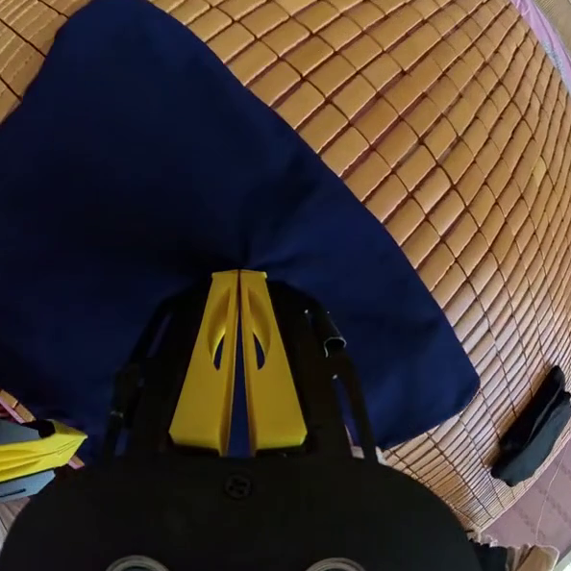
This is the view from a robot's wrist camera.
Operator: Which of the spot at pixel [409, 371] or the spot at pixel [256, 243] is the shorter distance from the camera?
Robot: spot at pixel [256, 243]
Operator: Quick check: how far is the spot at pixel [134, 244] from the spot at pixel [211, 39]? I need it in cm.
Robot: 13.7
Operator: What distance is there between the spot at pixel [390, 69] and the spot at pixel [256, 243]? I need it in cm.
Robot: 15.2
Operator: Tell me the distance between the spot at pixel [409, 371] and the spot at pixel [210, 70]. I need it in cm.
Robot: 24.7
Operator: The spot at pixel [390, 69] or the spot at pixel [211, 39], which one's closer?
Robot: spot at pixel [211, 39]
